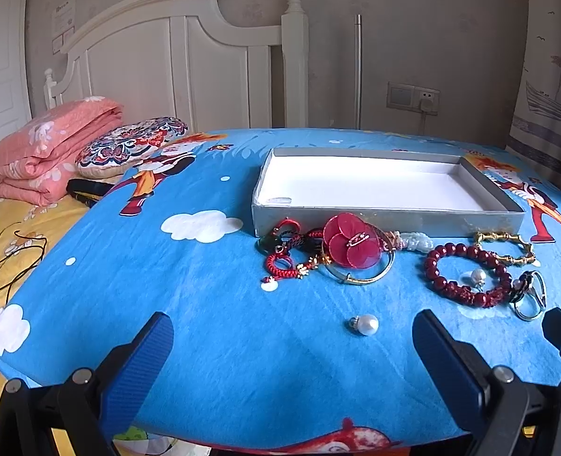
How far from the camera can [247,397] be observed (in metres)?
0.141

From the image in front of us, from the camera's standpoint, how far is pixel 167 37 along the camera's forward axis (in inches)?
34.42

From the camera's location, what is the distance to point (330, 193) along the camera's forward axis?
336 millimetres

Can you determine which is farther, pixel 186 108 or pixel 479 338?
pixel 186 108

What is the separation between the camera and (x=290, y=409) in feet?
0.440

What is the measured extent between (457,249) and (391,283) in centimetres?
8.1

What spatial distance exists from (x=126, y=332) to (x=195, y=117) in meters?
1.007

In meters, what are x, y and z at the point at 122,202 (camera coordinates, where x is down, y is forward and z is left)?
(-0.035, 0.352, 0.215)

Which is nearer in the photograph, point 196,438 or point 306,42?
point 196,438

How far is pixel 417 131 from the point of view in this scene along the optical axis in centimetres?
85.4

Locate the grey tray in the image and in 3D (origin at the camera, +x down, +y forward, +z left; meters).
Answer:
(388, 218), at (-0.009, 0.246, -0.097)

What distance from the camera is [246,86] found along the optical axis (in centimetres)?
90.7

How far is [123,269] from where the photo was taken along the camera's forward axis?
0.236 meters

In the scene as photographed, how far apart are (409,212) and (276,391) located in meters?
0.185

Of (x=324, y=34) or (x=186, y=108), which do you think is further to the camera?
(x=186, y=108)

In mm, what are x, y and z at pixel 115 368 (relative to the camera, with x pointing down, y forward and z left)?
(42, 69, 50)

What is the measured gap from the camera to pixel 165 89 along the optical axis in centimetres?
99.4

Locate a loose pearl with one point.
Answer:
(365, 325)

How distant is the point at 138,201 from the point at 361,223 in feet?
0.931
